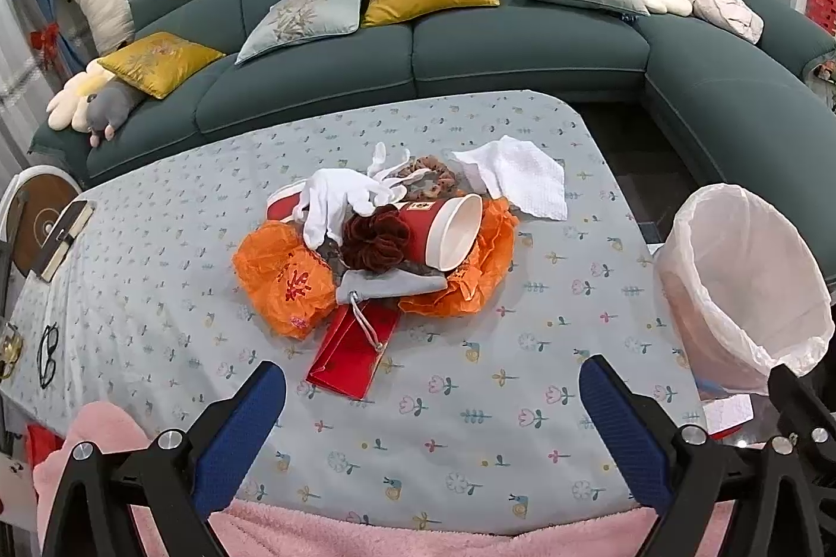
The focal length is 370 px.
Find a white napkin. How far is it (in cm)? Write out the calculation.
Pixel: (509, 167)
Opposite edges: (466, 151), (564, 192)
Span in the image = sqrt((564 - 466)**2 + (192 - 151)**2) = 106 px
True span ~ 12.7 cm
Depth = focal length * true span / span in the image = 370 * 12.7 / 106 = 44.3 cm
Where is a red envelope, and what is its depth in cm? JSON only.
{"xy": [347, 360], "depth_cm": 31.3}
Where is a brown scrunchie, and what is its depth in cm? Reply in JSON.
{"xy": [373, 241], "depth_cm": 33.7}
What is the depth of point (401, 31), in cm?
94.3
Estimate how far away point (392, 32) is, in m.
0.94
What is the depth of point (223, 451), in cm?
6.9
